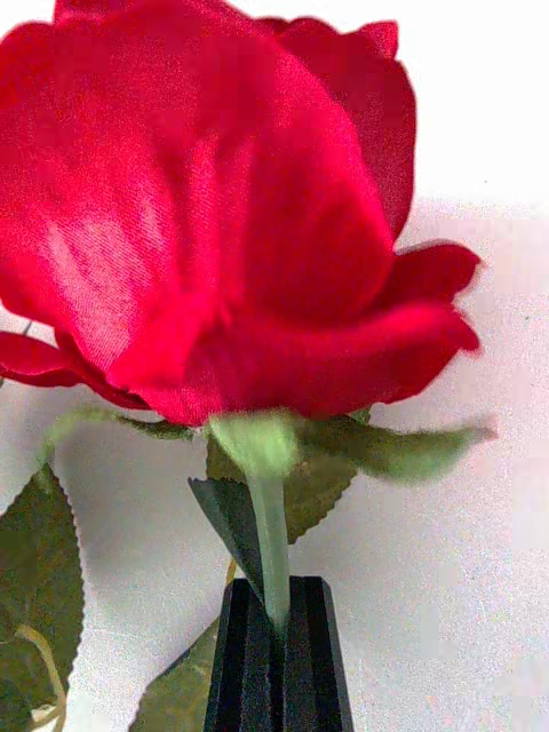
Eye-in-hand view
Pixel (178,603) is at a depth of 12.9 cm.
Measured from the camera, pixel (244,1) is 12.1 cm away.
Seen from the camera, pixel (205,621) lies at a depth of 13.1 cm.
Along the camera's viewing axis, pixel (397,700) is 12.5 cm out.
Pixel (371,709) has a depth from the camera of 12.6 cm.
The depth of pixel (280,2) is 11.9 cm.
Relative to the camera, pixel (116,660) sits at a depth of 13.3 cm.
